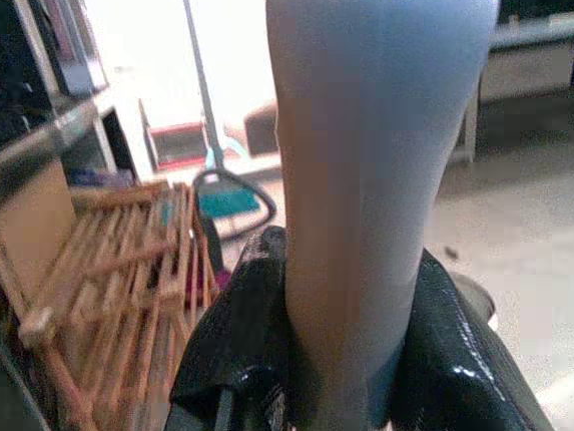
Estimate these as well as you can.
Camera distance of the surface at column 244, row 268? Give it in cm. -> 7.2
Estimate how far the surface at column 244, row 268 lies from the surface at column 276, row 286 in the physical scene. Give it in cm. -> 0.8
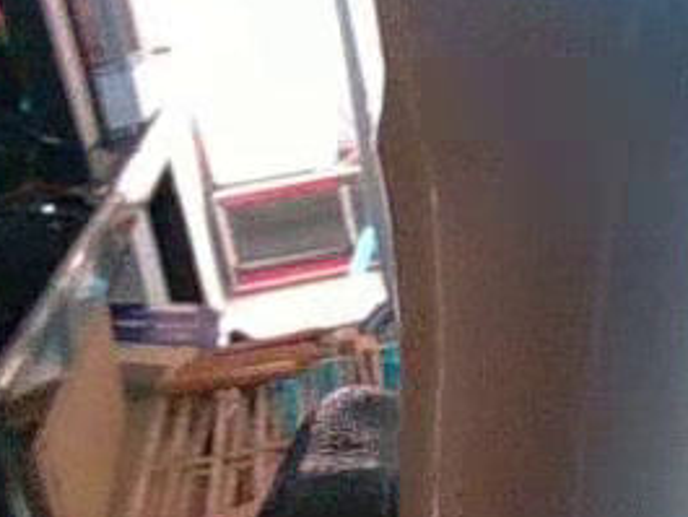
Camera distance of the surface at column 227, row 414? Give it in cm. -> 107.7
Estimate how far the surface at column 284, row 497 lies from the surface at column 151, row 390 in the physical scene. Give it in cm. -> 111.2
